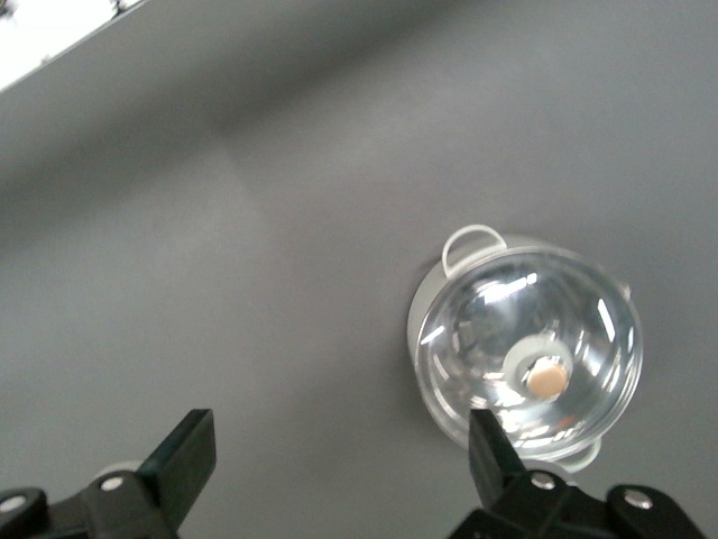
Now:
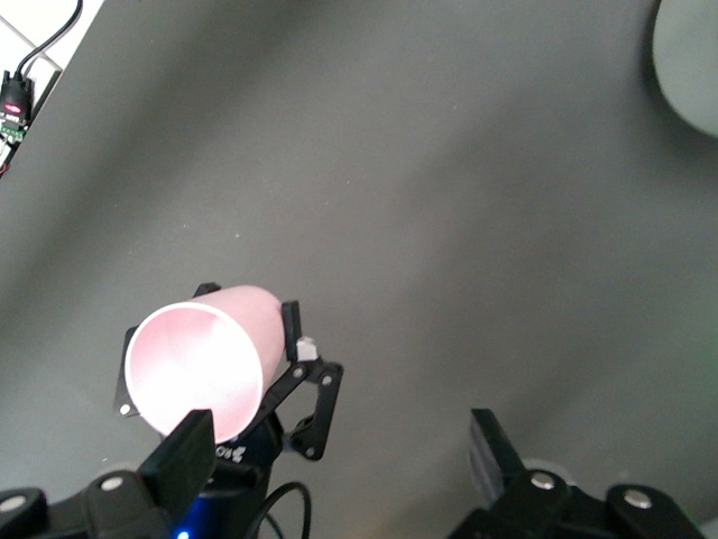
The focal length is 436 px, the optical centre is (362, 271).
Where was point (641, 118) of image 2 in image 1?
[399, 364]
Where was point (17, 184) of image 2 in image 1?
out of view
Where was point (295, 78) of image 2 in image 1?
[120, 231]
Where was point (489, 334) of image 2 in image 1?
[235, 509]
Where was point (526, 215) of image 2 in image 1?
[291, 412]
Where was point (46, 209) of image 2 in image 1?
out of view
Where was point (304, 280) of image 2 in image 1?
[76, 406]
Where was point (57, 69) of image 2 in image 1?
out of view
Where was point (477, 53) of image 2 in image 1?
[278, 267]
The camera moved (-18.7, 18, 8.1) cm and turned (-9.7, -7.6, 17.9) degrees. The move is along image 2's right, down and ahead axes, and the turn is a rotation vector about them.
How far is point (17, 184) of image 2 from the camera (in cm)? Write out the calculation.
Same point in image 1: out of view, so can't triangulate
Depth ≈ 62.7 cm
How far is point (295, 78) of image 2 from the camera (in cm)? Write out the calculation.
Same point in image 1: (120, 231)
Lens distortion: small
Corrected for the turn = (120, 231) rotated by (9.7, 7.6, -17.9) degrees = (176, 226)
Shift in y = 226 − 78 = 148 px
Pixels from centre = 226 − 271 = -45 px
Depth = (focal length × move down − pixels from centre × move ahead) / shift = (436 × 18 − (-45) × 8.1) / 148 = (7848 − (-364.5)) / 148 = 8212.5 / 148 = 55.5 cm
